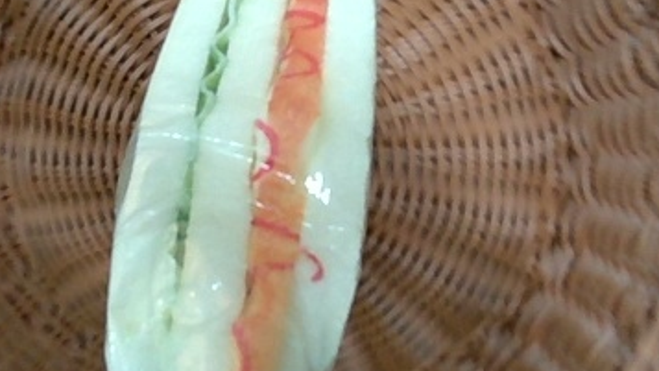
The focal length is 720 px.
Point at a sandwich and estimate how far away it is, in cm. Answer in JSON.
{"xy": [242, 253], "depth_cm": 14.0}
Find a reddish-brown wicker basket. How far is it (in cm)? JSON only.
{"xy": [567, 176], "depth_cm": 25.2}
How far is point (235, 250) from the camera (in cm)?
14.0
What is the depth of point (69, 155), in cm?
27.7
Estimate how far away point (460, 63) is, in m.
0.249
